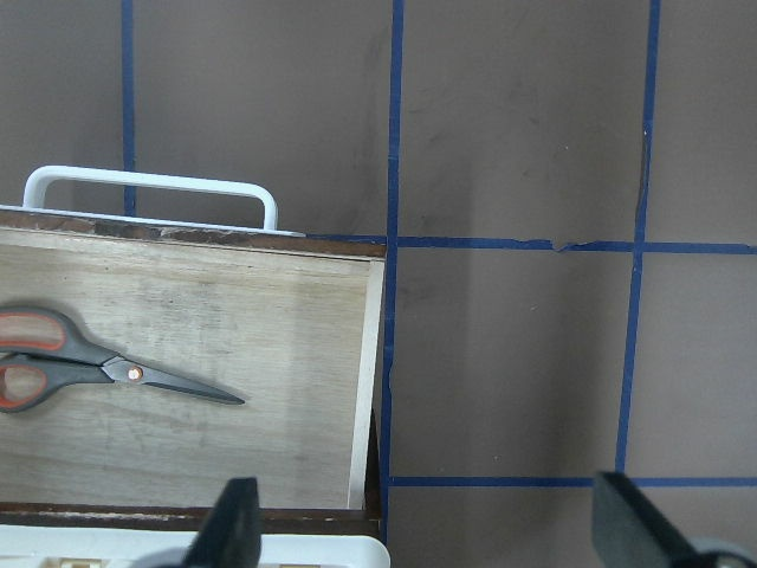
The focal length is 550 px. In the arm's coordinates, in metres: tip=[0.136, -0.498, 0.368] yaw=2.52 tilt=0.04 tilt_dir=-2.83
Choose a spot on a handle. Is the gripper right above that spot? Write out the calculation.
Handle: pixel (30, 330)
Spot straight below the gripper: (386, 320)
Gap right in the picture ~ -0.257 m
Gap up in the picture ~ 0.015 m
Picture right, in the arm's axes = (cos(yaw), sin(yaw)) = (cos(2.52), sin(2.52)) = (-0.813, 0.582)
Picture up, in the arm's axes = (-sin(yaw), cos(yaw)) = (-0.582, -0.813)
Move = gap right * picture right + gap up * picture up = -0.257 * (-0.813, 0.582) + 0.015 * (-0.582, -0.813) = (0.200, -0.162) m
New position = tip + move = (0.136, -0.498) + (0.200, -0.162) = (0.336, -0.660) m
Length of the move = sqrt(0.200**2 + (-0.162)**2) = 0.257 m
Lined up (within 0.02 m)? 0.257 >= 0.02, so no
